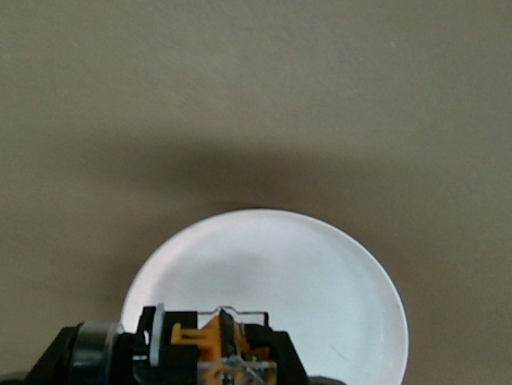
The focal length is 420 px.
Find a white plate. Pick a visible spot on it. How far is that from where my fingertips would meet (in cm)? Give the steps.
Where the fingertips would meet: pixel (178, 348), depth ≈ 16.4 cm
White plate: pixel (287, 264), depth ≈ 27.4 cm
Ahead = object depth - fingertip depth = 27.4 - 16.4 = 11.0 cm
Right of the fingertips ≈ 6.3 cm
Down from the fingertips ≈ -1.5 cm
Total distance = sqrt(ahead^2 + right^2 + down^2) = sqrt(11.0^2 + 6.3^2 + (-1.5)^2) = 12.8 cm
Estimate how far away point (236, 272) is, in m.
0.278
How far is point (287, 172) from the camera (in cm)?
26.5
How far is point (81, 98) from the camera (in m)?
0.267
